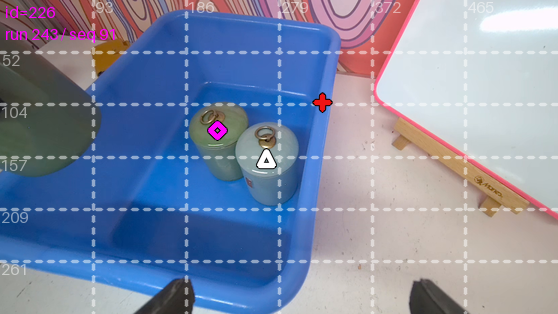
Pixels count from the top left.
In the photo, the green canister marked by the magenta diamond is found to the left of the gripper.
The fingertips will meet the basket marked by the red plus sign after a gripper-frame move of 0.7 inches to the right, 1.0 inches up and 8.8 inches forward.
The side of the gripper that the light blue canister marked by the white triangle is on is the left.
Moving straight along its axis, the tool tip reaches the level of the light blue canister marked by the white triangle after 7.3 inches.
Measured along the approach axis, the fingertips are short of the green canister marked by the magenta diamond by 8.6 inches.
